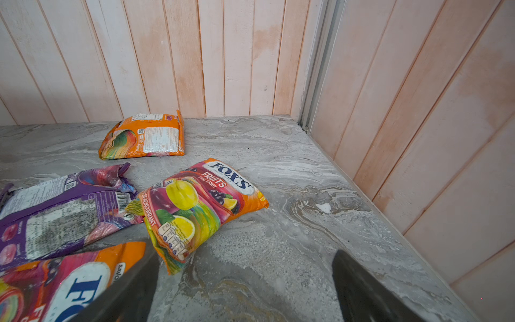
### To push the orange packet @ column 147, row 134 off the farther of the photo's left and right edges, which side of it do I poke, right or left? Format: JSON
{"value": "left"}

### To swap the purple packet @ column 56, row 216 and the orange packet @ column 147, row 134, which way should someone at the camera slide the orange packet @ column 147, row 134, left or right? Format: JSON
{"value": "left"}

